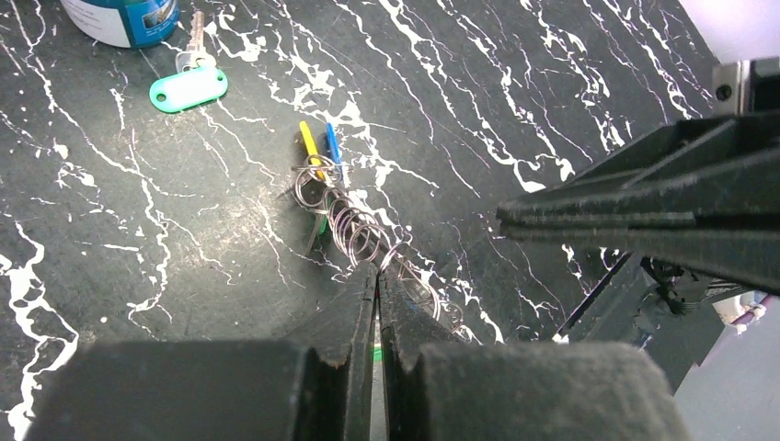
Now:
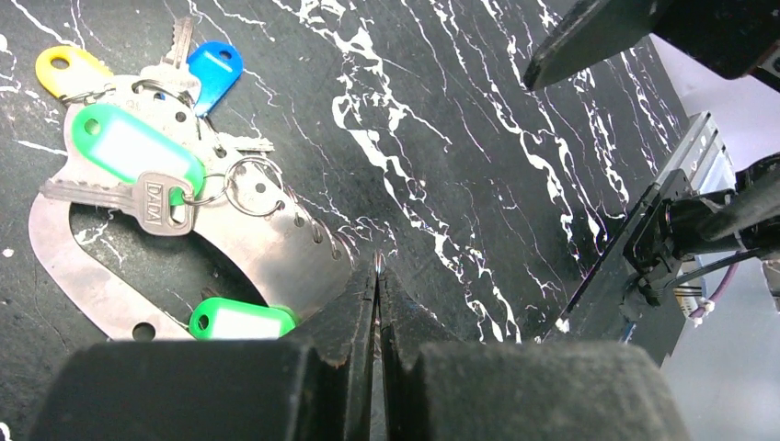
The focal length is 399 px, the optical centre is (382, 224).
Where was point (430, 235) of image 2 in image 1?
[416, 273]
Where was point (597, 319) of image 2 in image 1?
[604, 332]
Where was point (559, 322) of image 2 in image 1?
[557, 337]
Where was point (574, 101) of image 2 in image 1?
[581, 117]
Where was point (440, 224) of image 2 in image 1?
[426, 262]
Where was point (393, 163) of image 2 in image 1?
[380, 214]
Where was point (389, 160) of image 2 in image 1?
[377, 213]
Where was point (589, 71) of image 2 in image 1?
[602, 80]
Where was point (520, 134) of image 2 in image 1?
[514, 164]
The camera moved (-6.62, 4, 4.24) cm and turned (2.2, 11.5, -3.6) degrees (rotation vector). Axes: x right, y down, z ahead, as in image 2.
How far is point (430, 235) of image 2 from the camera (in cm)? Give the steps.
In image 1: (416, 273)
Lens distortion: small
With the camera's turn undone = (416, 273) rotated by (-2.2, -11.5, 3.6) degrees = (332, 288)
Disparity in x = 332 - 430 = -98 px
Pixels from centre = 332 - 382 = -50 px
Depth = (focal length * move right - pixels from centre * move ahead) / disparity = (399 * (-6.62) - (-50) * 4.24) / (-98) = (-2641.38 - (-212)) / (-98) = -2429.38 / (-98) = 24.8 cm
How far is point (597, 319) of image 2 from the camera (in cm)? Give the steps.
In image 1: (604, 332)
Lens distortion: small
With the camera's turn undone = (604, 332) rotated by (-2.2, -11.5, 3.6) degrees = (503, 349)
Disparity in x = 503 - 597 = -94 px
Pixels from centre = 503 - 382 = 121 px
Depth = (focal length * move right - pixels from centre * move ahead) / disparity = (399 * (-6.62) - 121 * 4.24) / (-94) = (-2641.38 - 513.04) / (-94) = -3154.42 / (-94) = 33.6 cm
